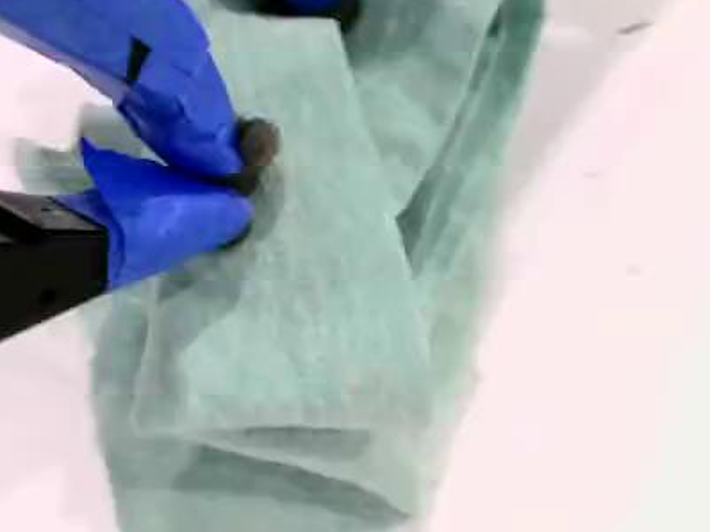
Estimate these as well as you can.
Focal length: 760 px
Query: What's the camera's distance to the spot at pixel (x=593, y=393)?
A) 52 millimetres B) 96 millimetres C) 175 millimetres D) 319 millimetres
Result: C) 175 millimetres
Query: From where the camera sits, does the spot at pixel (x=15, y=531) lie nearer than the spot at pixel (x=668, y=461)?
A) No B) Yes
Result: A) No
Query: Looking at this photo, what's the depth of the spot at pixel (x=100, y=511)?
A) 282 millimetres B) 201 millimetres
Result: B) 201 millimetres
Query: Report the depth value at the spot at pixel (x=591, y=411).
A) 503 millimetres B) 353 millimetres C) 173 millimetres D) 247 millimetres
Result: C) 173 millimetres
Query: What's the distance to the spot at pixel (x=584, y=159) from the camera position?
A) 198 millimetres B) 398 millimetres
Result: A) 198 millimetres
